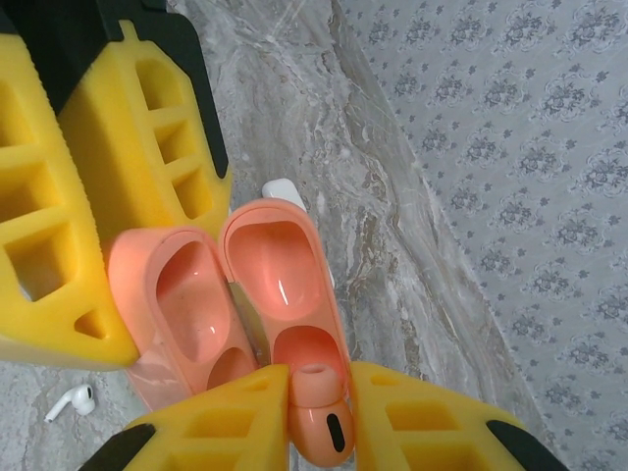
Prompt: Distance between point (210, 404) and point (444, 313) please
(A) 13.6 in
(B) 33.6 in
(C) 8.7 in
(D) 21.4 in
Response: D

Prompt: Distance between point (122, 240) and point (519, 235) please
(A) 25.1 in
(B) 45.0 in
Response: A

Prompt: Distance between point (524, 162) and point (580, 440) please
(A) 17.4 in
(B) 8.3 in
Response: A

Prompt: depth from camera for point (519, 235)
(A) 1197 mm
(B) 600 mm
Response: B

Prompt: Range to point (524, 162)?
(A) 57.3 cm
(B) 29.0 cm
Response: A

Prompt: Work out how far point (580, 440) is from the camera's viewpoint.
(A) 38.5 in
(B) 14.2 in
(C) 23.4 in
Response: C

